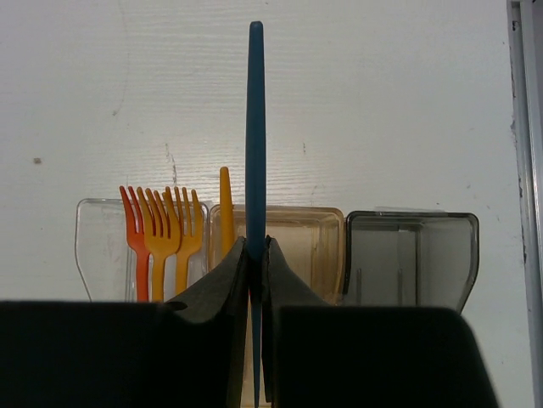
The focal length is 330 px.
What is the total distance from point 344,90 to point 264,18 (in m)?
0.09

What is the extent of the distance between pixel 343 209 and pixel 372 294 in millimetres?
70

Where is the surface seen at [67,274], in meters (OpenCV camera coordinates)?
(-0.162, 0.052, 0.261)

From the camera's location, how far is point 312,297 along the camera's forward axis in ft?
0.28

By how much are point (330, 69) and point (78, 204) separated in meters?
0.23

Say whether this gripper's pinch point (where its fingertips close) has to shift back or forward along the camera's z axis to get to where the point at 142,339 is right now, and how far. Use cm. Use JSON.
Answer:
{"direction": "back", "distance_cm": 11.6}

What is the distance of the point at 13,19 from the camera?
274 mm

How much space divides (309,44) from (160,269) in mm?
210

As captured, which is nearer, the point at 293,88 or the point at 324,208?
the point at 324,208

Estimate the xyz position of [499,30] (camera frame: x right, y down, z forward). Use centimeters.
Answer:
(18.9, -14.8, 27.3)

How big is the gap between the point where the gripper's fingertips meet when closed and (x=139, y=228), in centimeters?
9.4

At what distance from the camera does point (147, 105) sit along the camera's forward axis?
0.27 meters

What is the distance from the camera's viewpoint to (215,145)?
26.7 cm

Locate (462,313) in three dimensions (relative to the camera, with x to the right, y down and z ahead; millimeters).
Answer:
(150, 81, 258)

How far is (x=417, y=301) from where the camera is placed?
0.26 m

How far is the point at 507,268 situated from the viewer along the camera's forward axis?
26.0cm

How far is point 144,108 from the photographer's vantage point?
26.9 centimetres

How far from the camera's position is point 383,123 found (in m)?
0.27

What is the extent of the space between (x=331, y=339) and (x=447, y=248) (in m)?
0.23

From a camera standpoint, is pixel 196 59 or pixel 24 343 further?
pixel 196 59

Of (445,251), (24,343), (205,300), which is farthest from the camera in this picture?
(445,251)

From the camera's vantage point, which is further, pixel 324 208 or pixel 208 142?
pixel 208 142

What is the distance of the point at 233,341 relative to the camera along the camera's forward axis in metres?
0.08

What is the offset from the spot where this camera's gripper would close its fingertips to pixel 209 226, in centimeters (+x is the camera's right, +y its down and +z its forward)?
(-3.2, -0.6, 5.2)

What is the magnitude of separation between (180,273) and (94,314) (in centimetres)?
18.4

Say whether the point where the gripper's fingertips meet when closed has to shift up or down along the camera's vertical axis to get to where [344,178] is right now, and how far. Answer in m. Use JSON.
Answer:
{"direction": "up", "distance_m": 0.041}

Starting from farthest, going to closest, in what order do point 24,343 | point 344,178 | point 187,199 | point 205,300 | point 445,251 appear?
point 344,178
point 445,251
point 187,199
point 205,300
point 24,343
